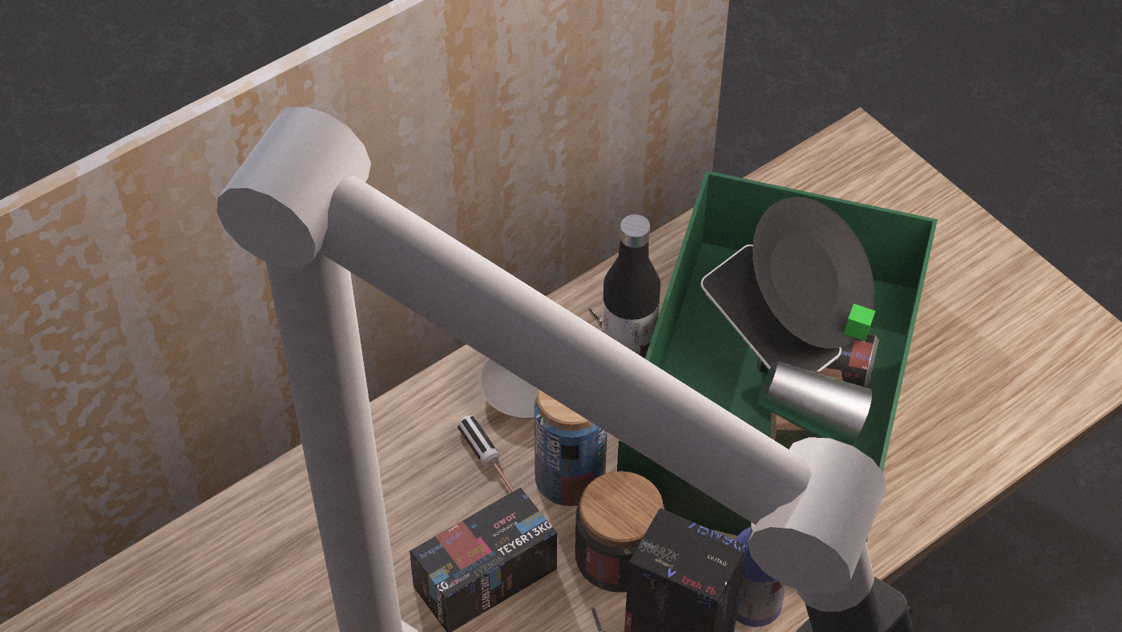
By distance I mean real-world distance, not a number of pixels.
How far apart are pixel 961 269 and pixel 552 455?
577 millimetres

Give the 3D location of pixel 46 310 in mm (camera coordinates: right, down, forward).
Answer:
(-551, -6, 2051)

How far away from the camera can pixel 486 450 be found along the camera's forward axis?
2017 millimetres

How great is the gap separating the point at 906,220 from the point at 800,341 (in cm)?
19.1

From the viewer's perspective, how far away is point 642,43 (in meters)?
2.442

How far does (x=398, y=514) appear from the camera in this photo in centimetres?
199.3

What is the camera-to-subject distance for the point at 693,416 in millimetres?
1228

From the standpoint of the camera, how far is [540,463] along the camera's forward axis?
196.1cm

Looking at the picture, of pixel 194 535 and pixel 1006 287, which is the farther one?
pixel 1006 287

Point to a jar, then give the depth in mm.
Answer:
[613,526], 1869 mm

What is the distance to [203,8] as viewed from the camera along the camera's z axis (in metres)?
3.503

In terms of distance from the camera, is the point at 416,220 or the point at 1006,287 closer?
the point at 416,220

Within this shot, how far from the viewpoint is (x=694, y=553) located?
177.3 centimetres

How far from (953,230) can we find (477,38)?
599 mm

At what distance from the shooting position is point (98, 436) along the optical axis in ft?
7.378

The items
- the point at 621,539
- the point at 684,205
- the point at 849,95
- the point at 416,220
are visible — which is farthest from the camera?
the point at 849,95

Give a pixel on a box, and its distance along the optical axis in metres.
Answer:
(484, 560), 1.876 metres

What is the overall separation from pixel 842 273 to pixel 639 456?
1.102ft

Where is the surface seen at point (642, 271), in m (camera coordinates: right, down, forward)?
(0.084, -0.046, 1.970)
